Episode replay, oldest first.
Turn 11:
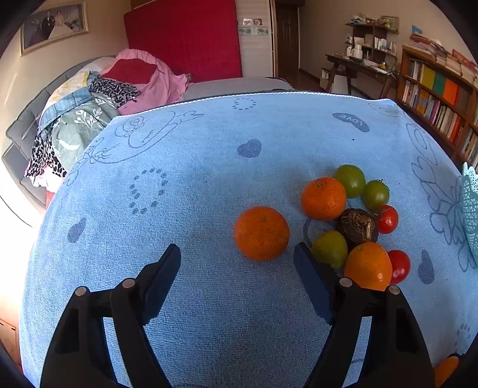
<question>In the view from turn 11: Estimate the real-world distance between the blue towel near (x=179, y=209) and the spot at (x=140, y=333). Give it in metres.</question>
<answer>0.131 m</answer>
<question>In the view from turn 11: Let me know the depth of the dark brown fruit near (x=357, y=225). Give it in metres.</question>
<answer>0.120 m</answer>
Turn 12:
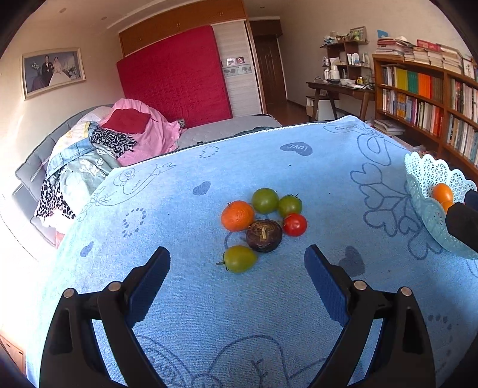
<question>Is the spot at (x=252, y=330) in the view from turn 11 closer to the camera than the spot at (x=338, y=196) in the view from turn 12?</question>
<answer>yes</answer>
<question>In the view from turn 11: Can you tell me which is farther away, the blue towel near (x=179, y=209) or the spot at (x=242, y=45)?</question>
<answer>the spot at (x=242, y=45)</answer>
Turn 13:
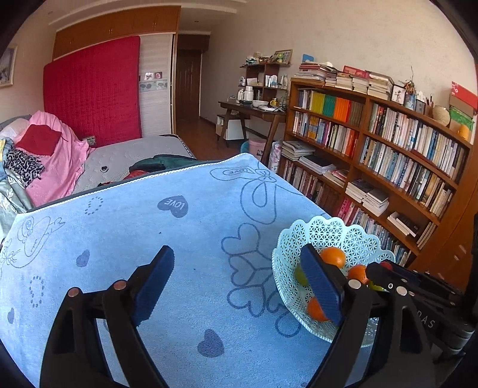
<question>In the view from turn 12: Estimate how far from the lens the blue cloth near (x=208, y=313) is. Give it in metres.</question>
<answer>0.146 m</answer>
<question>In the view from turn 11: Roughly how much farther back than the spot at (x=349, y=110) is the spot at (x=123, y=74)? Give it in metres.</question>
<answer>0.741 m</answer>
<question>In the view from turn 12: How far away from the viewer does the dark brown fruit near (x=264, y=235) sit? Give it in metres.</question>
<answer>0.183 m</answer>
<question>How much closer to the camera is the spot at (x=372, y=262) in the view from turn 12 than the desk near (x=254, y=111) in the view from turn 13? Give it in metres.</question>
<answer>1.617 m</answer>
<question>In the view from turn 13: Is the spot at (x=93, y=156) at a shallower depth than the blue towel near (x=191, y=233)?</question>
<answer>no</answer>
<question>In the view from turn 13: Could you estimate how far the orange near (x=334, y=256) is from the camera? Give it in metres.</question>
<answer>0.244 m</answer>
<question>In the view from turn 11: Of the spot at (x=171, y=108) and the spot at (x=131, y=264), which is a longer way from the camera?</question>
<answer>the spot at (x=171, y=108)</answer>
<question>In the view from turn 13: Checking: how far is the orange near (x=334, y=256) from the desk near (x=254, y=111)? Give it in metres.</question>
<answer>1.814 m</answer>
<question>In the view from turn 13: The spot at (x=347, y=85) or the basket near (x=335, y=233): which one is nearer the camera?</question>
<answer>the basket near (x=335, y=233)</answer>
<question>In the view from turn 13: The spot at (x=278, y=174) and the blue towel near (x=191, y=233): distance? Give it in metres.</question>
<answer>1.868 m</answer>
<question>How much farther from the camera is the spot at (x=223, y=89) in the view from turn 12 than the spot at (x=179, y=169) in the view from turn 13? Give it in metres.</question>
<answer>2.109 m</answer>
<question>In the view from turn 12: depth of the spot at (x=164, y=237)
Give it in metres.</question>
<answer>0.231 m</answer>
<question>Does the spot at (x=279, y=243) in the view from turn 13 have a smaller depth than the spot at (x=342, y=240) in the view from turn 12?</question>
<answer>no</answer>
